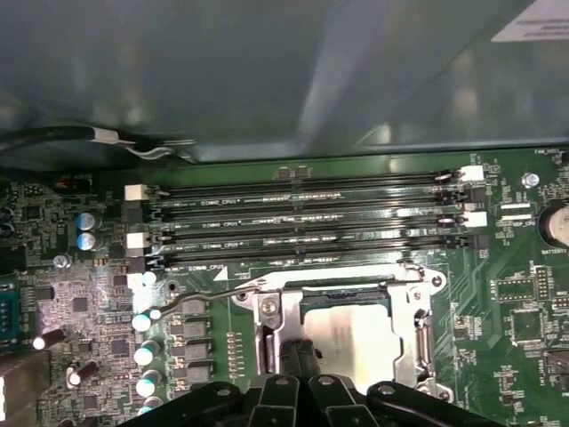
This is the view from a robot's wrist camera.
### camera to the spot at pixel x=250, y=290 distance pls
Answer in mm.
The depth is 164 millimeters.

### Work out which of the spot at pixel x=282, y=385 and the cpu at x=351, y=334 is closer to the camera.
The spot at pixel x=282, y=385 is closest.

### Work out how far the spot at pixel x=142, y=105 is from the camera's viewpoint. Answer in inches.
About 4.2 inches from the camera.

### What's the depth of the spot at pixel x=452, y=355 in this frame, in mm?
It's about 172 millimeters away.

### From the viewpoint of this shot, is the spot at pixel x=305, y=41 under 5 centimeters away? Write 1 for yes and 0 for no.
0

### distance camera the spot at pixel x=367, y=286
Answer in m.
0.167 meters or so.

